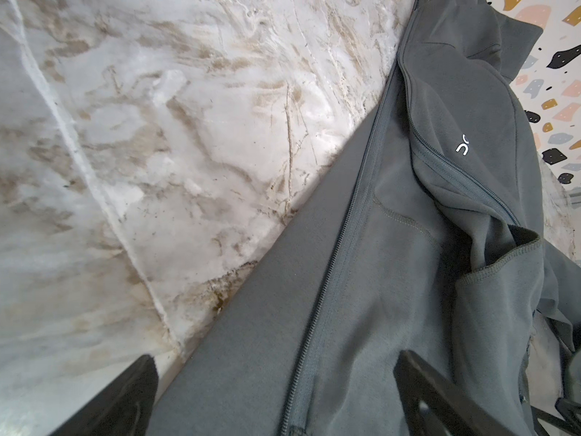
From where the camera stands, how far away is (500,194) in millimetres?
281

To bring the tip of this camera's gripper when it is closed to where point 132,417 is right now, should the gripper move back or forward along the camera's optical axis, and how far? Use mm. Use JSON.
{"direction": "back", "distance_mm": 19}

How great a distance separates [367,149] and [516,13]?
40.1 centimetres

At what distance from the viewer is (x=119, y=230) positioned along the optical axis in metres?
0.127

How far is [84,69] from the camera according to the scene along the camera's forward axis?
13.1 cm

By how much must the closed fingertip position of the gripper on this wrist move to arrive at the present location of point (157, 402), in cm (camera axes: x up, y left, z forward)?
(-3.6, 6.4, 2.8)

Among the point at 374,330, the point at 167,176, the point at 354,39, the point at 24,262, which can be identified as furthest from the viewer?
the point at 354,39

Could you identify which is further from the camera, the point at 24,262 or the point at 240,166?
the point at 240,166

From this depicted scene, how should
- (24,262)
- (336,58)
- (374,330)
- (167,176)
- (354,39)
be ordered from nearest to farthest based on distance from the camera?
(24,262), (167,176), (374,330), (336,58), (354,39)

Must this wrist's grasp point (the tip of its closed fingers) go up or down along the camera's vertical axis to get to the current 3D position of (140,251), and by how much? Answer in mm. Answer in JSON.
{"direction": "up", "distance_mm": 38}

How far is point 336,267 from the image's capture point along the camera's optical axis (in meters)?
0.197

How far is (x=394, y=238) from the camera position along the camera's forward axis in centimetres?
23.2

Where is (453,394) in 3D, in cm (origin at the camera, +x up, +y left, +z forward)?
(-4.8, -4.7, 7.1)

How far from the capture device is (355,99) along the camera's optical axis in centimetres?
25.4

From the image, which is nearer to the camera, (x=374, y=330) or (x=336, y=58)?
(x=374, y=330)

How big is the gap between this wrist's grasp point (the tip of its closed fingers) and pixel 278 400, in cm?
8.4

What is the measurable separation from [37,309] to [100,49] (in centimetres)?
13.5

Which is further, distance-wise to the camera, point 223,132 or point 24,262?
point 223,132

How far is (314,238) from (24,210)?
0.169 meters

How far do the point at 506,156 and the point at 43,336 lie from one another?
1.393 feet

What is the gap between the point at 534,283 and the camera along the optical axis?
0.746 feet

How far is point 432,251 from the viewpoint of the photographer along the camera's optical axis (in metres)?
0.257

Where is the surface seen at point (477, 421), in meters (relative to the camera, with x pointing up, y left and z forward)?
(-0.048, -0.047, 0.062)

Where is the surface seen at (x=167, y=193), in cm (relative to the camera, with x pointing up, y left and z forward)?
(1.3, 7.5, 14.3)

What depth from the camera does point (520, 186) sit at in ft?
0.977

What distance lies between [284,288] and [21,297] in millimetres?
139

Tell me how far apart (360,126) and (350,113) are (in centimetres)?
1.5
